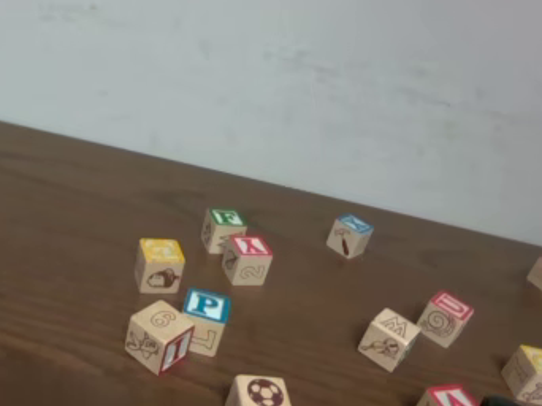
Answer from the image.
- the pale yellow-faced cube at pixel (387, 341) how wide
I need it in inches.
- roughly 1.2 in
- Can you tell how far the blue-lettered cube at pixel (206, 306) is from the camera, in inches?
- It's about 13.5 in away.
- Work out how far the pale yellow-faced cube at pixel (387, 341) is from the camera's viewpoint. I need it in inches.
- Close to 14.5 in.
